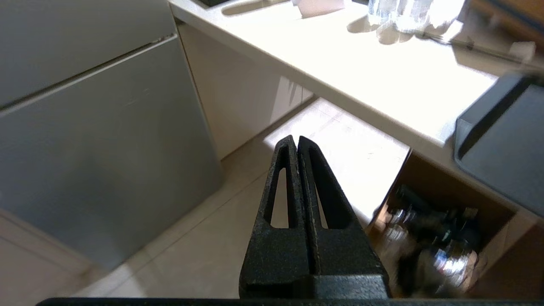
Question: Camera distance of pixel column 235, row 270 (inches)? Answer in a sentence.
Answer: The distance from the camera to pixel column 235, row 270 is 44.9in.

